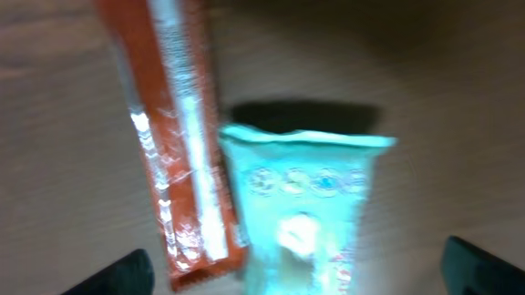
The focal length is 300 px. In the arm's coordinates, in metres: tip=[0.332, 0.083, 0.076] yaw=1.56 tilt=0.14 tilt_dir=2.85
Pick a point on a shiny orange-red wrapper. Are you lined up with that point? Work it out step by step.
Shiny orange-red wrapper: pixel (155, 26)
Going straight down, the gripper lands at: (285, 205)
Gap right in the picture ≈ -0.056 m
Gap up in the picture ≈ 0.080 m
Picture right, in the arm's axes = (cos(yaw), sin(yaw)) = (cos(1.56), sin(1.56)) = (0.011, 1.000)
Picture up, in the arm's axes = (-sin(yaw), cos(yaw)) = (-1.000, 0.011)
Move = gap right × picture right + gap up × picture up = -0.056 × (0.011, 1.000) + 0.080 × (-1.000, 0.011) = (-0.081, -0.055) m
Goal = tip + move = (0.332, 0.083) + (-0.081, -0.055) = (0.251, 0.028) m
Distance to move = √((-0.081)² + (-0.055)²) = 0.098 m
Lined up (within 0.02 m)? 0.098 ≥ 0.02, so no
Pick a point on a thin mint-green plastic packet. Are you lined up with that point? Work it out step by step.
Thin mint-green plastic packet: pixel (301, 171)
Going straight down, the gripper lands at: (285, 205)
Gap right in the picture ≈ 0.008 m
Gap up in the picture ≈ 0.015 m
Picture right, in the arm's axes = (cos(yaw), sin(yaw)) = (cos(1.56), sin(1.56)) = (0.011, 1.000)
Picture up, in the arm's axes = (-sin(yaw), cos(yaw)) = (-1.000, 0.011)
Move = gap right × picture right + gap up × picture up = 0.008 × (0.011, 1.000) + 0.015 × (-1.000, 0.011) = (-0.015, 0.008) m
Goal = tip + move = (0.332, 0.083) + (-0.015, 0.008) = (0.317, 0.091) m
Distance to move = √((-0.015)² + 0.008²) = 0.017 m
Lined up (within 0.02 m)? 0.017 < 0.02, so yes
